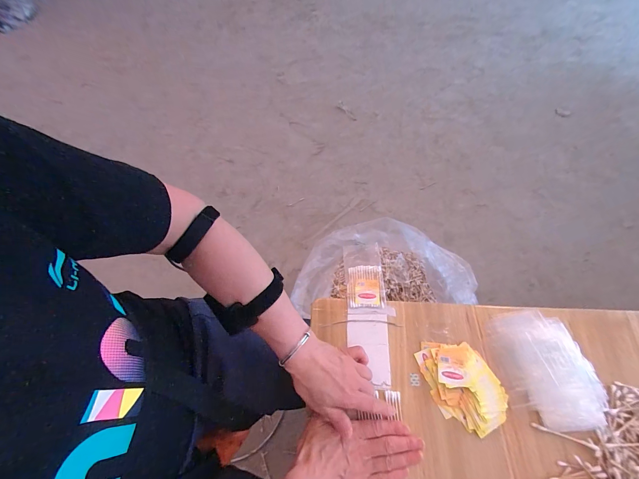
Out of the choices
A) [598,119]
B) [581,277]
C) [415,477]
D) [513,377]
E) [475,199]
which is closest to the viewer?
[415,477]

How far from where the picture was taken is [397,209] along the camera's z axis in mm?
1245

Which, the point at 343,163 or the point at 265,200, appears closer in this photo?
the point at 265,200

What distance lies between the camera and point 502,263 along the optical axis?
1.068m

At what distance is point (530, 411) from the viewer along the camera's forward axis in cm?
38.3

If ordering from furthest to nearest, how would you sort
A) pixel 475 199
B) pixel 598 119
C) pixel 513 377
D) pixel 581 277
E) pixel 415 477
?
pixel 598 119, pixel 475 199, pixel 581 277, pixel 513 377, pixel 415 477

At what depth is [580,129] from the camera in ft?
4.779

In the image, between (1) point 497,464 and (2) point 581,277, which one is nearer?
(1) point 497,464

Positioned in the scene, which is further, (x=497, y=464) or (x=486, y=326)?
(x=486, y=326)

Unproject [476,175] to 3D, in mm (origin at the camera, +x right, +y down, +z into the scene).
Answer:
(745, -302, 1318)

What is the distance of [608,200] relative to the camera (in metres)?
1.208

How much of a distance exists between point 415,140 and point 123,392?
1.588 meters

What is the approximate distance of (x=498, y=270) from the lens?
1.054 metres

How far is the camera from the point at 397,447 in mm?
360

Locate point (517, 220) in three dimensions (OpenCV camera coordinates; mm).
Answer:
(840, -82, 1176)

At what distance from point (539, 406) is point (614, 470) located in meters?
0.097

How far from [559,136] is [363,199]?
1.095 metres

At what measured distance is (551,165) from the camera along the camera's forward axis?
1.314 metres

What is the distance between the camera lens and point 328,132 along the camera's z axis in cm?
168.1

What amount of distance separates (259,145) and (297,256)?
88.6 centimetres

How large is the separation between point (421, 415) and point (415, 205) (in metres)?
1.002

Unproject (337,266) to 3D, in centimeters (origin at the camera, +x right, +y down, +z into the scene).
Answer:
(6.2, 9.7, 98.8)

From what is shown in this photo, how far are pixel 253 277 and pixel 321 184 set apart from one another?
1124mm
